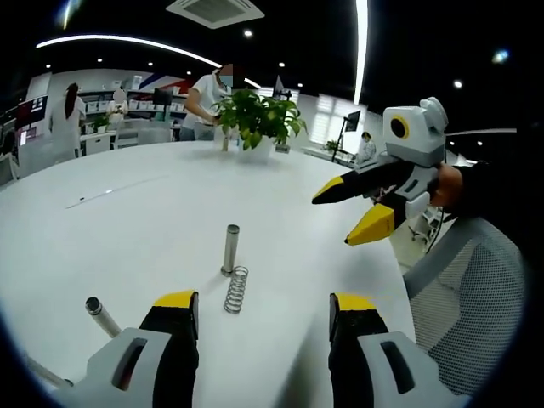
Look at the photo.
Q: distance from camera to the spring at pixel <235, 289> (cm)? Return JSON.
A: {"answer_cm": 16.7}
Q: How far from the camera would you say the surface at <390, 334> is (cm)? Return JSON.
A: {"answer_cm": 5.1}
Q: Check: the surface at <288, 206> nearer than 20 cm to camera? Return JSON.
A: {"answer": false}
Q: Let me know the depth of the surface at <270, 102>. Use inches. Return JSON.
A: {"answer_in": 24.6}
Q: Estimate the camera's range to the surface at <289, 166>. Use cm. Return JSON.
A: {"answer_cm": 88.9}
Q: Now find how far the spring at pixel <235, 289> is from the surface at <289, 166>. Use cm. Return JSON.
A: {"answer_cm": 79.9}
